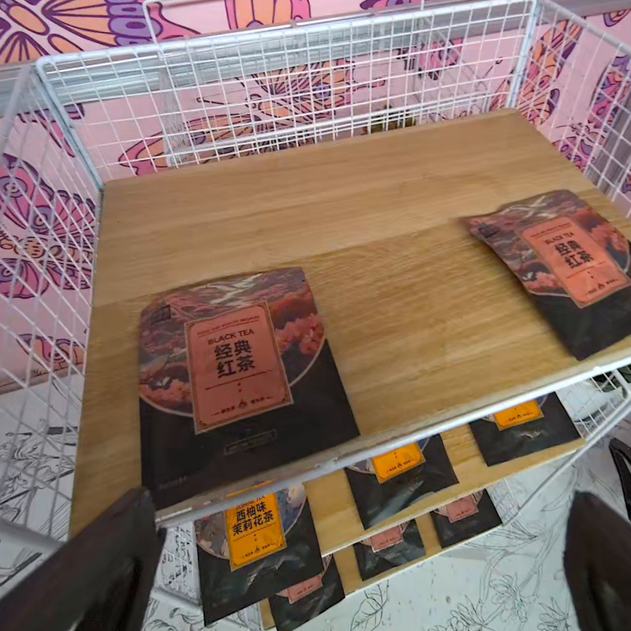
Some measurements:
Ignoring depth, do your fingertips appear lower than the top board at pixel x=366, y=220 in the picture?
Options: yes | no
yes
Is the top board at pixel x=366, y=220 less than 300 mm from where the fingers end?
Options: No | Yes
Yes
